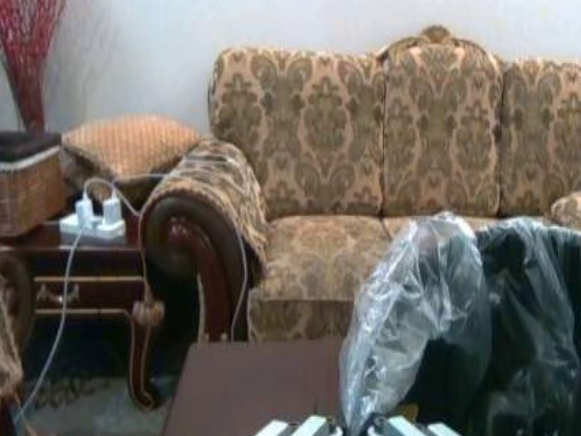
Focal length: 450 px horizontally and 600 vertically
Q: Does the camera see the spot at pixel (346, 29) at a greater distance than the spot at pixel (64, 231)?
A: yes
Q: Could you check which is nearer to the camera, the spot at pixel (543, 205) or the spot at pixel (203, 383)?
A: The spot at pixel (203, 383) is nearer the lens.
Q: How far from the camera would you say the spot at pixel (557, 114) is? I need it in centimeters.
A: Approximately 187 centimeters.
